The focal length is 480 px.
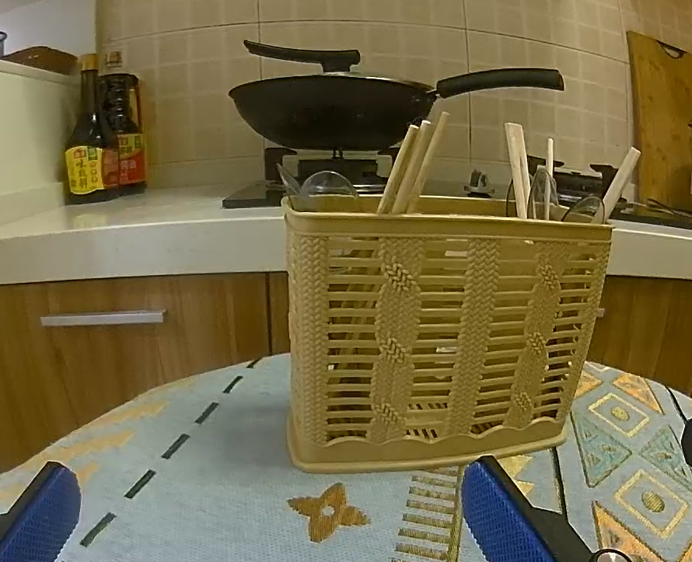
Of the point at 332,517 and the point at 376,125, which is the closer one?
the point at 332,517

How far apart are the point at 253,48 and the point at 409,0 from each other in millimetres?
459

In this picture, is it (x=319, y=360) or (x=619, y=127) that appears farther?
(x=619, y=127)

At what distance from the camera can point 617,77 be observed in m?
0.998

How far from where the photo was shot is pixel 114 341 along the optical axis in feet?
1.499

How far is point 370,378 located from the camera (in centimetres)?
24.6

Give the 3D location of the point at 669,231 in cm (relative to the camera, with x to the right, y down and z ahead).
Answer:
(42.1, -7.5, 51.3)

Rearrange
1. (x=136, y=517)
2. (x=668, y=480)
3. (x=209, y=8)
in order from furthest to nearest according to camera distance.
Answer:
(x=209, y=8) → (x=668, y=480) → (x=136, y=517)

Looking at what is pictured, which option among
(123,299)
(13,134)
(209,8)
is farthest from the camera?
(209,8)

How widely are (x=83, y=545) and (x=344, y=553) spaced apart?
0.130 m

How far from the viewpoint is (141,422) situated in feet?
0.954

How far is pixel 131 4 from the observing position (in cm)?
86.8

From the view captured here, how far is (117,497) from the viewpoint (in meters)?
0.219

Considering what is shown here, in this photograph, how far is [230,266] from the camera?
0.438m

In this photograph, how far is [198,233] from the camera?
427mm

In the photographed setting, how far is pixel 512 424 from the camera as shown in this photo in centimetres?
27.2

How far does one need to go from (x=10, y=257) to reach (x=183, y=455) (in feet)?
1.060

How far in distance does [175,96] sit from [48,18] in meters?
0.384

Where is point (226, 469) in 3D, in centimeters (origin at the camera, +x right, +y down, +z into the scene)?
(-6.7, 10.8, 25.3)

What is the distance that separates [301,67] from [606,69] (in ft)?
2.491

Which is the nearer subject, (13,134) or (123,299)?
(123,299)

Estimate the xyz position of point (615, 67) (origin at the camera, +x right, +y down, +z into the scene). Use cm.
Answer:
(70.2, -55.3, 99.1)

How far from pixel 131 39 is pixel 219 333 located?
81.1 cm
